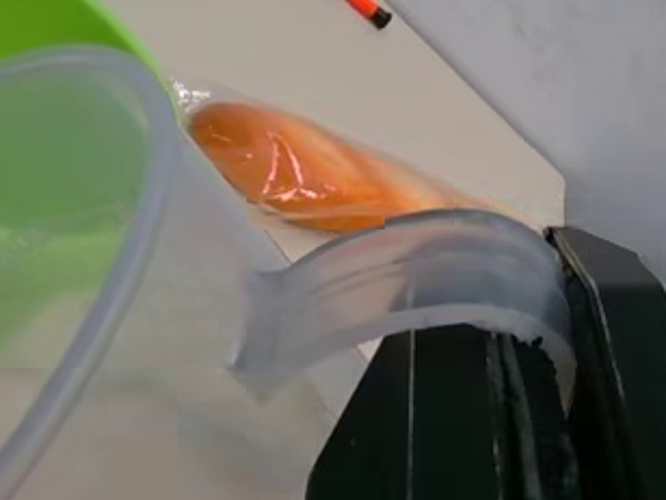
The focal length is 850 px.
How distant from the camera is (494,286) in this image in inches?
2.96

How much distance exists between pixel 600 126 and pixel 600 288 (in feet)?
2.237

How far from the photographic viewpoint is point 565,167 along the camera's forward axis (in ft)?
2.421

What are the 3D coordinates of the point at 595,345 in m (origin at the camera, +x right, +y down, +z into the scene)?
(0.021, 0.008, 0.068)

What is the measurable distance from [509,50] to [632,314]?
651mm

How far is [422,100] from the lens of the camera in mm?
623

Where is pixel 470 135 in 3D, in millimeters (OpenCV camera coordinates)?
(107, -89, 649)

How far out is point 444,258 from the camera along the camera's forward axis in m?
0.079

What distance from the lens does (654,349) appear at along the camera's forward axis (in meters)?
0.066

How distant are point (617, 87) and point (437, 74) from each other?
15.4 cm

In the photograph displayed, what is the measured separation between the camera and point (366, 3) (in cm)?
61.8

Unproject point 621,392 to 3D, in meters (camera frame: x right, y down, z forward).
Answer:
(0.022, 0.011, 0.063)

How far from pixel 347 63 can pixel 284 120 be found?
18.2 cm

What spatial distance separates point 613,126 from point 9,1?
568 mm

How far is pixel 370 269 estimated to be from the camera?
8.2 centimetres

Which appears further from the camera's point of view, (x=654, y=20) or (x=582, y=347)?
(x=654, y=20)

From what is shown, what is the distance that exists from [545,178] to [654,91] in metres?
0.118

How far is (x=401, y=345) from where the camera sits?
2.77 inches

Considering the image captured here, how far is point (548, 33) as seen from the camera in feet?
2.176
